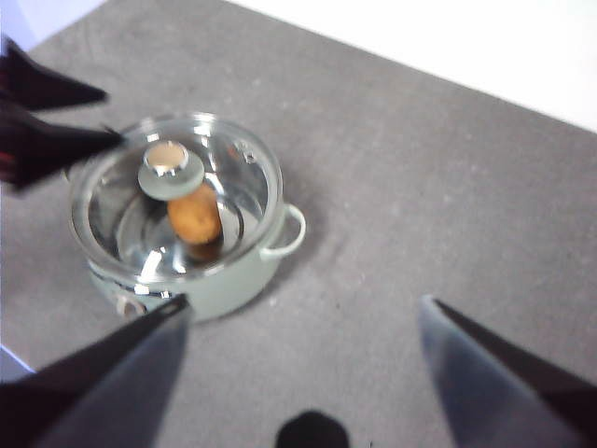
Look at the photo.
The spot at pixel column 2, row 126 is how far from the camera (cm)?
Approximately 32.8 cm
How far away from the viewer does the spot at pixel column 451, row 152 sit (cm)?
Approximately 70.9 cm
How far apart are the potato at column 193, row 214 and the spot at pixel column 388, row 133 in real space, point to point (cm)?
Approximately 38.6 cm
